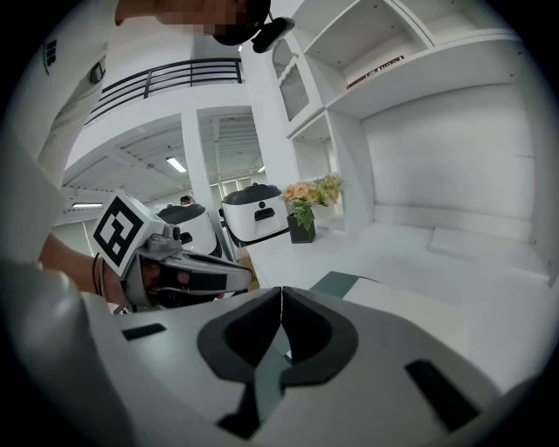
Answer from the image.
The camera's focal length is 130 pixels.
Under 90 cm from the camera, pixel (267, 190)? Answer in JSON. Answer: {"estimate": false}
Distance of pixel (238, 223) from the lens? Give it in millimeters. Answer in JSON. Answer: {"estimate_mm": 1012}
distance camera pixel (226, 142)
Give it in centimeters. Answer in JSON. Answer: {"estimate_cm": 292.3}
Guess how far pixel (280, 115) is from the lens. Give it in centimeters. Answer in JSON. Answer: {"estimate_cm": 62.5}
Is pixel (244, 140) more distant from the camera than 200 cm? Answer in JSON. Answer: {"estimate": true}
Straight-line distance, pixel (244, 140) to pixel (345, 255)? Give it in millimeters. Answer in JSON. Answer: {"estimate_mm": 3697}
